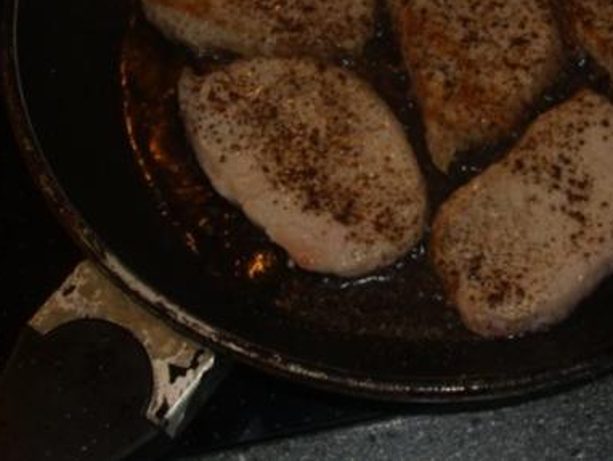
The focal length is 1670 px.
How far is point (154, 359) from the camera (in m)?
0.51
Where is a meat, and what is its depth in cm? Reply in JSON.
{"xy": [307, 161], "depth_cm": 55.4}
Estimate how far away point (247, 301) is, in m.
0.53
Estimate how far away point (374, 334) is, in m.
0.53
